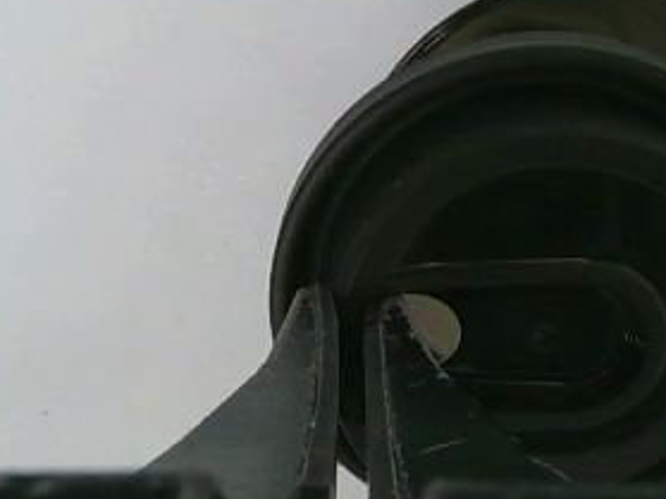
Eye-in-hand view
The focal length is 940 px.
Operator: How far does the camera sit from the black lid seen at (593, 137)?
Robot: ~133 millimetres.
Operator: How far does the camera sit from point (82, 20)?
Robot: ~267 millimetres.
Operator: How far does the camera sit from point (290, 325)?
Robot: ~125 millimetres.
